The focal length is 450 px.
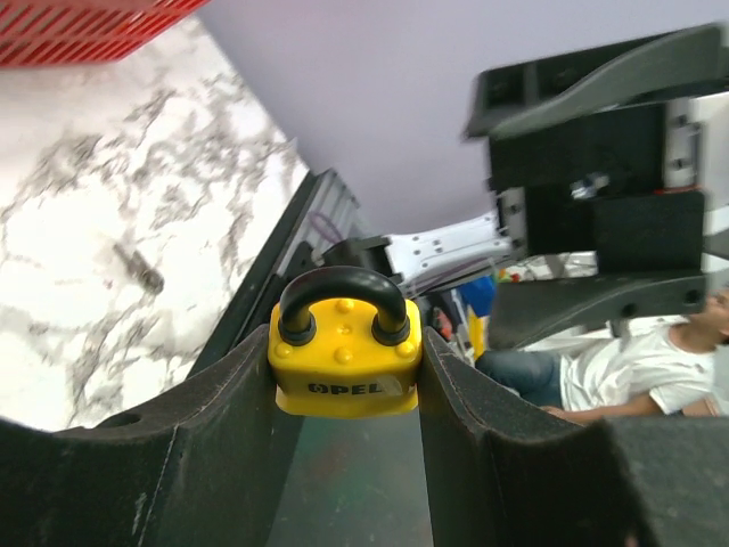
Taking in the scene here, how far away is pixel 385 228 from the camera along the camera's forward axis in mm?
869

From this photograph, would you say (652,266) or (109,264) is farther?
(109,264)

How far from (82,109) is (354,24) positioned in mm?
390

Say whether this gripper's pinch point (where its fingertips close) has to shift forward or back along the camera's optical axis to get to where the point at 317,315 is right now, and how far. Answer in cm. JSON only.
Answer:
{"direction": "back", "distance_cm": 2.3}

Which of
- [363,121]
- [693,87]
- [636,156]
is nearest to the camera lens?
[693,87]

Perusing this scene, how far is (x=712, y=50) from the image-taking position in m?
0.179

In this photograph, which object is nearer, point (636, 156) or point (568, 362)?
point (636, 156)

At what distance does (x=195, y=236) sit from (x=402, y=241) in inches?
9.25

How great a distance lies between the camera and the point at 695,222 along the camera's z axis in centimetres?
21.3

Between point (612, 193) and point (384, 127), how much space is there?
549mm

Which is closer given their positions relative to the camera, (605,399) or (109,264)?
(109,264)

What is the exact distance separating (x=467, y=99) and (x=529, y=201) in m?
0.497

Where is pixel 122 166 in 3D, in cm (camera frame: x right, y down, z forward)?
(-24.4, -11.1, 44.0)

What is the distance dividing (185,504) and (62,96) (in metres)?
0.473

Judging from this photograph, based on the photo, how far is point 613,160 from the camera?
225 millimetres

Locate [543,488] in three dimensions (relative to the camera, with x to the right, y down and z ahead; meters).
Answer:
(0.019, 0.022, 0.047)

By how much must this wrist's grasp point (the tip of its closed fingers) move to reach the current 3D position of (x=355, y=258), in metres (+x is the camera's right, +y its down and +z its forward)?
(-0.007, -0.042, 0.356)

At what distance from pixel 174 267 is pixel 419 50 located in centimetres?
46.1

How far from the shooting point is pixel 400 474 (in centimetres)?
67.2

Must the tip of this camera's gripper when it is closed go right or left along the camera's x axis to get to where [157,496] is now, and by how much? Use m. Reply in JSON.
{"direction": "left", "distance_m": 0.022}

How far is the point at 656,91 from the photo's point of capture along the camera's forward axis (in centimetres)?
20.4

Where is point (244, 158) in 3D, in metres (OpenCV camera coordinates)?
(-0.169, -0.165, 0.611)

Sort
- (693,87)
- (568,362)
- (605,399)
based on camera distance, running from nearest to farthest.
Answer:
(693,87) → (605,399) → (568,362)

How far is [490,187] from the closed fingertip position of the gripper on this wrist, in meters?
0.134

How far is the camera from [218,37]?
0.675 meters

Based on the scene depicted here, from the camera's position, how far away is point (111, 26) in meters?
0.377

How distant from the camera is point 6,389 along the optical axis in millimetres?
302
